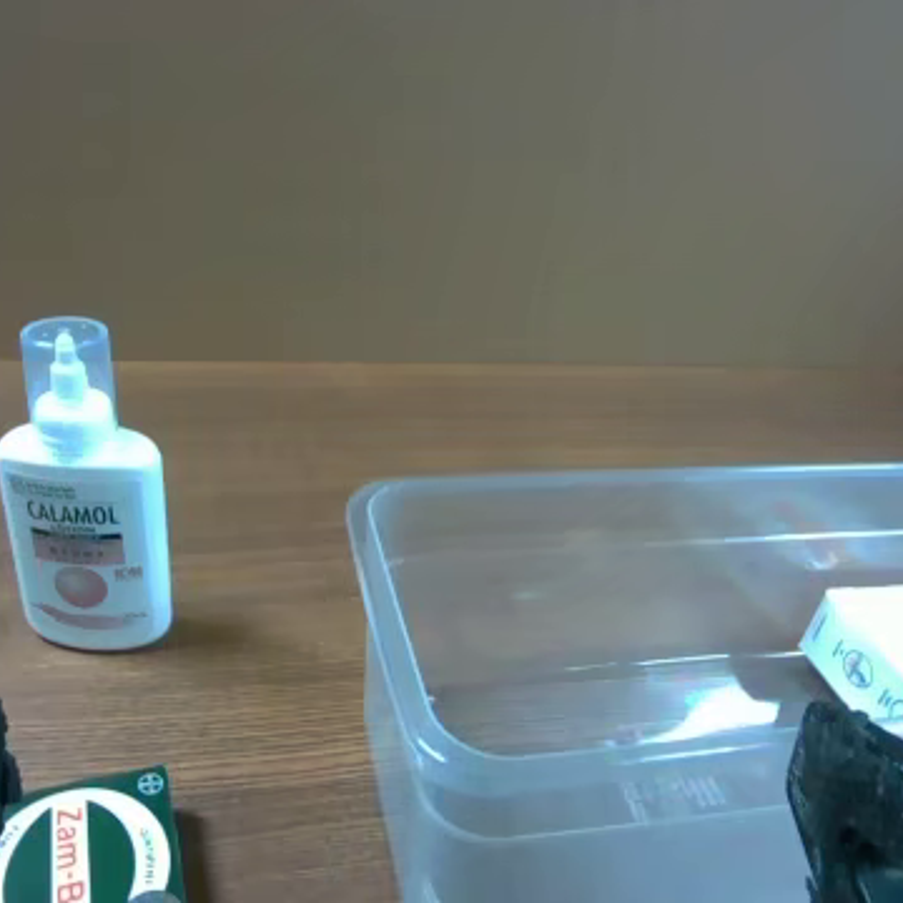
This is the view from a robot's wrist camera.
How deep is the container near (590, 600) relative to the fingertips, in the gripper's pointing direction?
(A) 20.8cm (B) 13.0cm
(A) 20.8cm
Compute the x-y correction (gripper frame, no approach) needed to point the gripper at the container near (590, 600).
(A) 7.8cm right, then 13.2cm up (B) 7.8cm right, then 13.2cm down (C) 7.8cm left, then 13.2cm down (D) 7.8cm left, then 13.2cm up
(B) 7.8cm right, then 13.2cm down
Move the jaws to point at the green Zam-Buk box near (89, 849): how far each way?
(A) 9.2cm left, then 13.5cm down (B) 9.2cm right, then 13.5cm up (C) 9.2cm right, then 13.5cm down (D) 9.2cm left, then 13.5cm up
(A) 9.2cm left, then 13.5cm down
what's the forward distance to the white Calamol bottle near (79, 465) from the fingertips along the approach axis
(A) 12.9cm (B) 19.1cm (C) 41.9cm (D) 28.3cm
(B) 19.1cm
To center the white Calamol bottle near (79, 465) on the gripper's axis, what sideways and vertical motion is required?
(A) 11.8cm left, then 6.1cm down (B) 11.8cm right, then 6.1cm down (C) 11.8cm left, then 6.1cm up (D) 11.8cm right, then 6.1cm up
(A) 11.8cm left, then 6.1cm down
